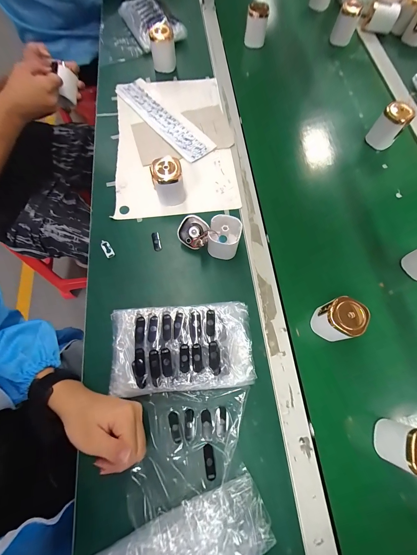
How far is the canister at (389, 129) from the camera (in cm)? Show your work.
Edge pixels: (406, 103), (373, 149)
True size ≈ 12.2 cm
Size in pixels = √((406 - 373)² + (149 - 103)²) = 57 px
Focal length ≈ 240 px
Distance = focal length · true size / size in pixels = 240 · 12.2 / 57 = 51.4 cm
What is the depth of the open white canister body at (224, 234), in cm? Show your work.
Edge pixels: (224, 214), (224, 260)
True size ≈ 8.2 cm
Size in pixels = 260 - 214 = 46 px
Distance = focal length · true size / size in pixels = 240 · 8.2 / 46 = 42.8 cm
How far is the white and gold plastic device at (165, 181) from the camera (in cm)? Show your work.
Edge pixels: (164, 156), (172, 206)
True size ≈ 9.7 cm
Size in pixels = √((172 - 164)² + (206 - 156)²) = 51 px
Distance = focal length · true size / size in pixels = 240 · 9.7 / 51 = 45.6 cm
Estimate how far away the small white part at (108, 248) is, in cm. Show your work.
Edge pixels: (102, 240), (111, 258)
True size ≈ 3.8 cm
Size in pixels = √((111 - 102)² + (258 - 240)²) = 20 px
Distance = focal length · true size / size in pixels = 240 · 3.8 / 20 = 45.6 cm
